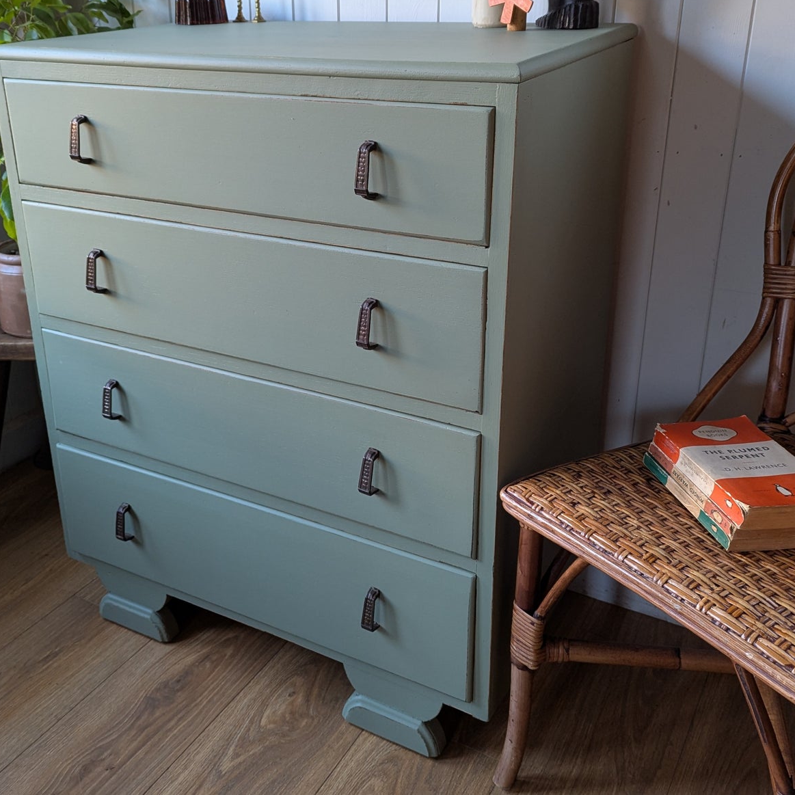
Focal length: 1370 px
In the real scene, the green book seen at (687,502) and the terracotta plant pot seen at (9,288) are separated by 108 cm, point to point.
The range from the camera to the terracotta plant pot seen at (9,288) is 208 cm.
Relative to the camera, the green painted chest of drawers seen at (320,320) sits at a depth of 158 cm.
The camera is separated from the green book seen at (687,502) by 150 cm.
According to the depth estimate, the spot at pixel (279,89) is 151 cm from the camera.
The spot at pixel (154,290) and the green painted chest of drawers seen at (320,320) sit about 24 cm from each other.
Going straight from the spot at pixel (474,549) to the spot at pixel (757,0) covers 73 cm.
